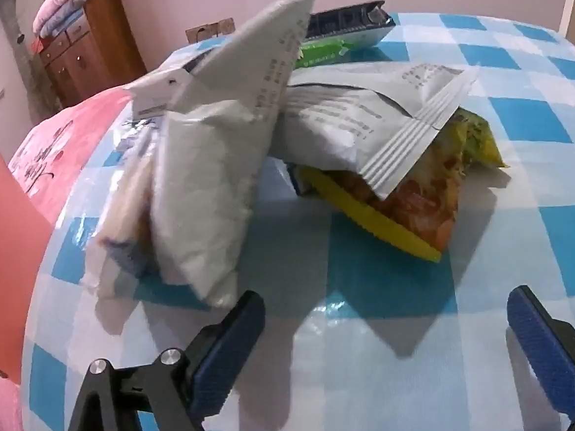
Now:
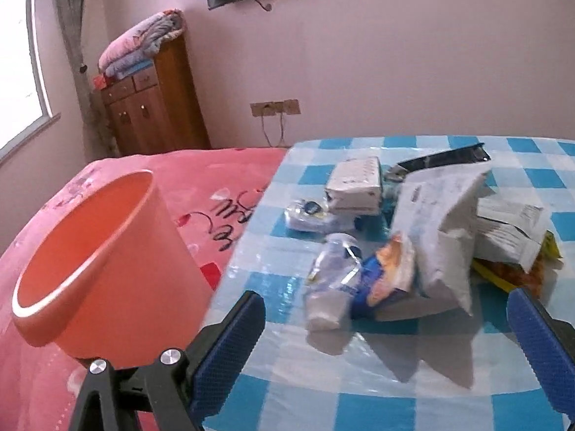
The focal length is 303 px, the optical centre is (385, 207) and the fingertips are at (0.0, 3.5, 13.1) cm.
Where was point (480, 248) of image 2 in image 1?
[290, 141]
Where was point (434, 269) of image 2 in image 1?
[154, 197]
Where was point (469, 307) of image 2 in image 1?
[213, 277]
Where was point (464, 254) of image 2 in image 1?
[222, 156]
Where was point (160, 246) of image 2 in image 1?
out of view
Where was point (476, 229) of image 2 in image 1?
[281, 102]
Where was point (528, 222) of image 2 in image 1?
[417, 88]
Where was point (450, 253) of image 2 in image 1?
[178, 155]
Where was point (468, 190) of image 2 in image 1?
[251, 28]
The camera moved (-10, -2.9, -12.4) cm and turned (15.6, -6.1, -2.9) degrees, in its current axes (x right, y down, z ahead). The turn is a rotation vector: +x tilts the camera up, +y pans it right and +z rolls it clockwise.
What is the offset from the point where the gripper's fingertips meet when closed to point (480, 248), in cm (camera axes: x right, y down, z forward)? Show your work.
Match in image 1: (290, 141)
Lens distortion: small
With the camera's turn undone = (290, 141) rotated by (-15.6, 6.1, 2.9) degrees = (328, 222)
Parallax in x = 328 − 480 = -152 px
Pixels from centre = 328 − 385 = -57 px
Depth = (focal length × move right − pixels from centre × move ahead) ÷ parallax = (303 × (-10) − (-57) × (-12.4)) ÷ (-152) = (-3030 − 706.8) ÷ (-152) = -3736.8 ÷ (-152) = 24.6 cm
Right of the camera ≈ 8.1 cm
Down from the camera ≈ 3.5 cm
Offset = (right, down, depth) − fingertips = (8.1, 3.5, 24.6) − (0.0, 3.5, 13.1) = (8.1, 0.0, 11.5) cm
Between the fingers? no
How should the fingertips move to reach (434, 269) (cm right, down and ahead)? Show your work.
Match in image 1: (154, 197)
Lens distortion: too large to triangulate
Depth ≈ 20.4 cm
Right of the camera ≈ 3.4 cm
Down from the camera ≈ 4.3 cm
Offset = (right, down, depth) − fingertips = (3.4, 4.3, 20.4) − (0.0, 3.5, 13.1) = (3.4, 0.8, 7.3) cm
Between the fingers? no
